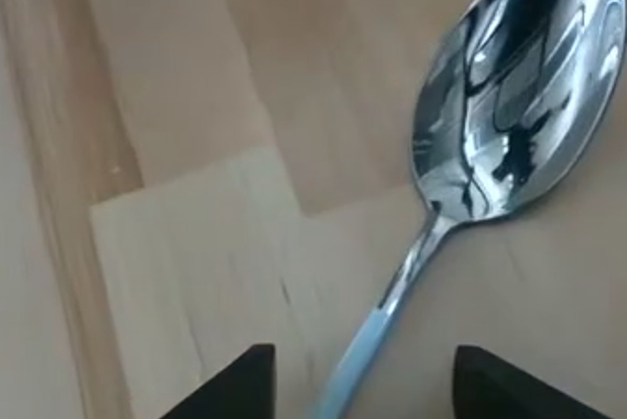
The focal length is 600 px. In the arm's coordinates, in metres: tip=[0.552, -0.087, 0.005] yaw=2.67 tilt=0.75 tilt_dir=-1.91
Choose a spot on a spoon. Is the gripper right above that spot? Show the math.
Spoon: pixel (516, 94)
Where the gripper would land: (368, 372)
Gap right in the picture ≈ 0.030 m
Gap up in the picture ≈ 0.048 m
Picture right, in the arm's axes = (cos(yaw), sin(yaw)) = (cos(2.67), sin(2.67)) = (-0.891, 0.454)
Picture up, in the arm's axes = (-sin(yaw), cos(yaw)) = (-0.454, -0.891)
Move = gap right * picture right + gap up * picture up = 0.030 * (-0.891, 0.454) + 0.048 * (-0.454, -0.891) = (-0.049, -0.029) m
Goal = tip + move = (0.552, -0.087) + (-0.049, -0.029) = (0.503, -0.116) m
Distance to move = sqrt((-0.049)^2 + (-0.029)^2) = 0.057 m
Lined up (within 0.02 m)? 0.057 >= 0.02, so no
